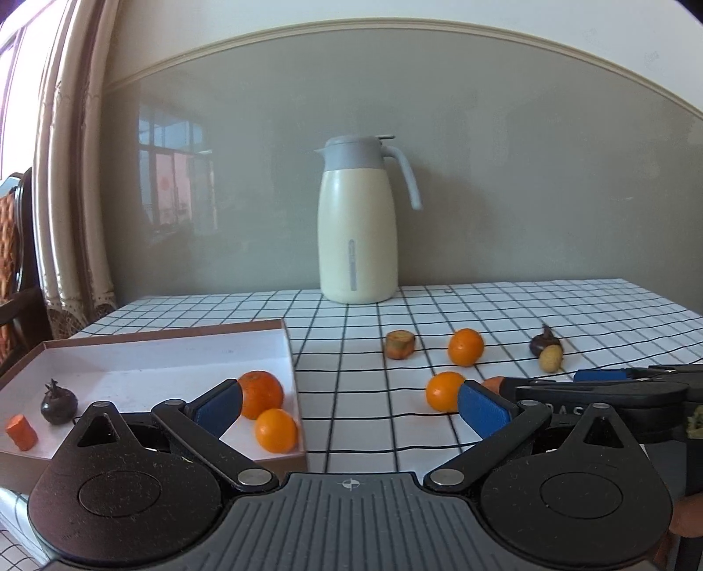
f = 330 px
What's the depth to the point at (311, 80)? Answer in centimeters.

52 centimeters

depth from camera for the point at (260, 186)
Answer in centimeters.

58 centimeters

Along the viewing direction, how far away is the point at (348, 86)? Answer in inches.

21 inches

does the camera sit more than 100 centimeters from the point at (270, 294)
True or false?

false

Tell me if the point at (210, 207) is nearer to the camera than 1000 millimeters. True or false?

true

